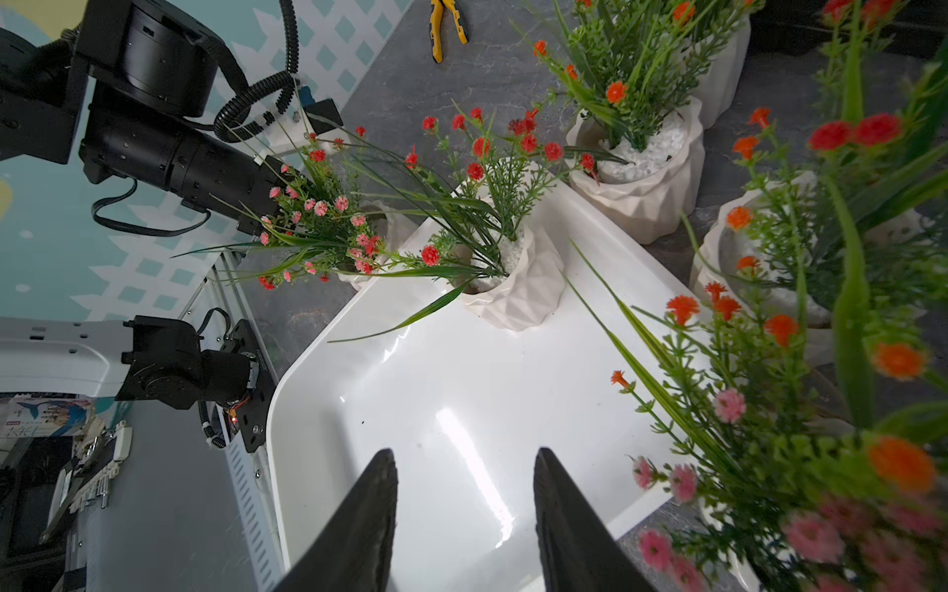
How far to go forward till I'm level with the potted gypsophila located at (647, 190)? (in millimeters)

158 millimeters

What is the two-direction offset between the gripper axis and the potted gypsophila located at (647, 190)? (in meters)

0.115 meters right; 0.045 meters up

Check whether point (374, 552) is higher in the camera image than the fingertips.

no

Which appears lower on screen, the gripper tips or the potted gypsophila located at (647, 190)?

the gripper tips

